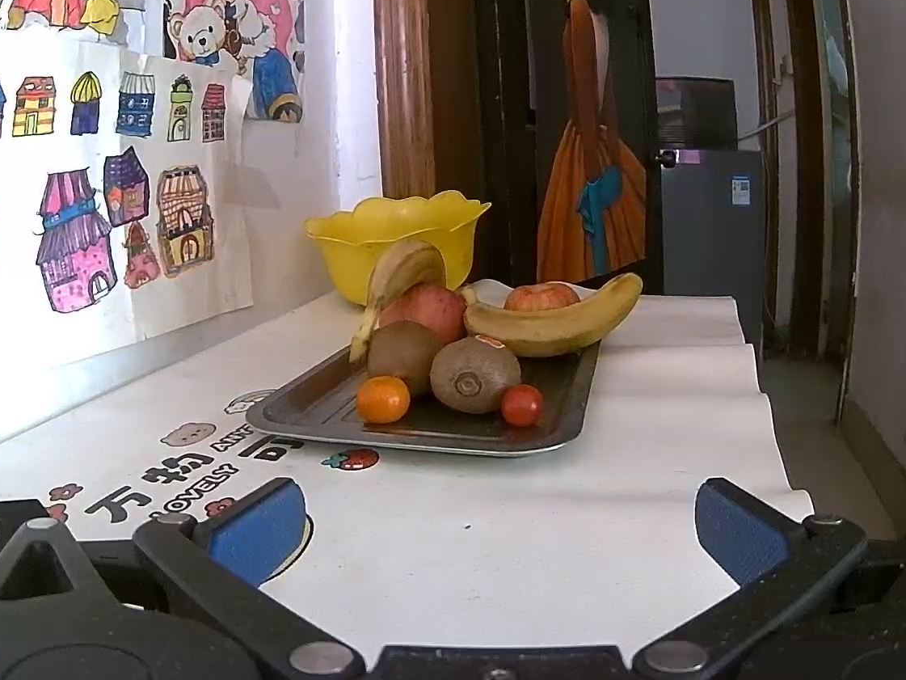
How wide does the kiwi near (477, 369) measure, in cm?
About 4.8cm across.

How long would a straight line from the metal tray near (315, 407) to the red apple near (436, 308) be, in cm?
Somewhere around 11.9cm.

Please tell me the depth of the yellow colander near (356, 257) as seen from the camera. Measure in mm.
I'd say 630mm.

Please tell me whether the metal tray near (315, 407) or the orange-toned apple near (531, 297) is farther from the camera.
The orange-toned apple, by depth.

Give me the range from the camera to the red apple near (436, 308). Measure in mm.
Close to 457mm.

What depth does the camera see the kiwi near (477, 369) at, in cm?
Roughly 36.6cm.

